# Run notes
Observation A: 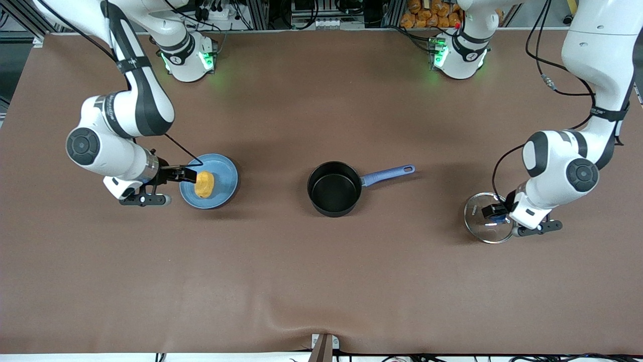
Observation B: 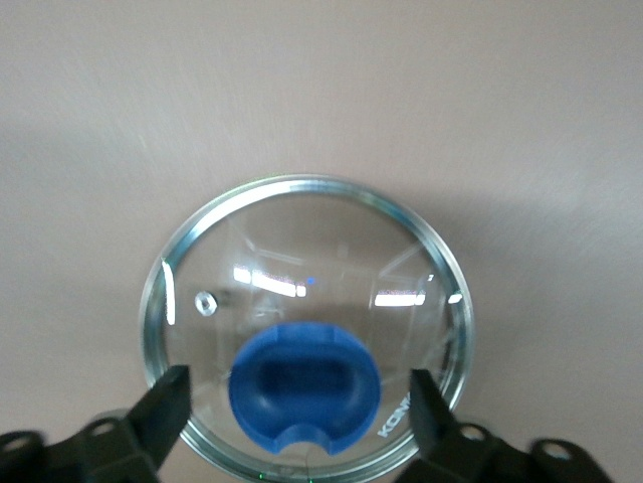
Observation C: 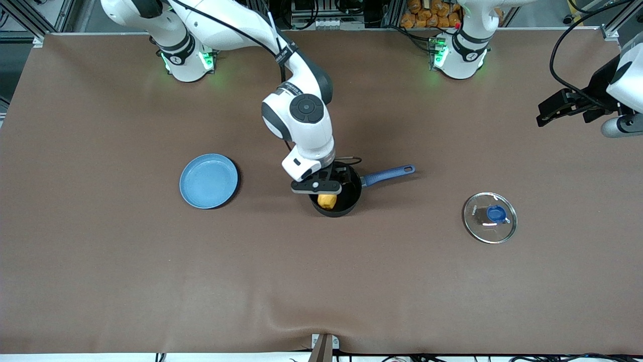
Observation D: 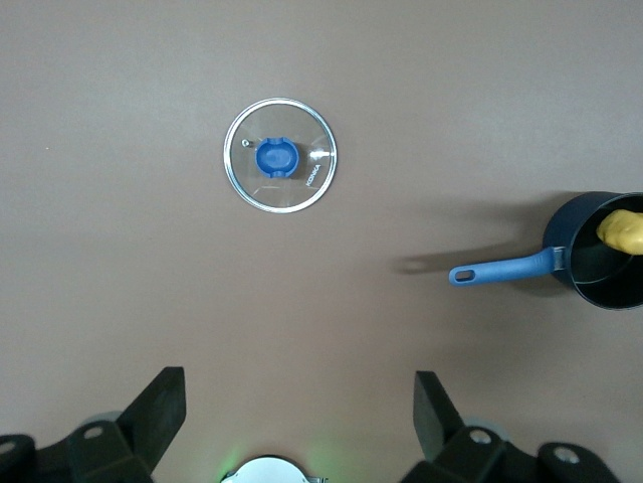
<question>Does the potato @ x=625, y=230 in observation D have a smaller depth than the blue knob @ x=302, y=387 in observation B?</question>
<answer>no</answer>
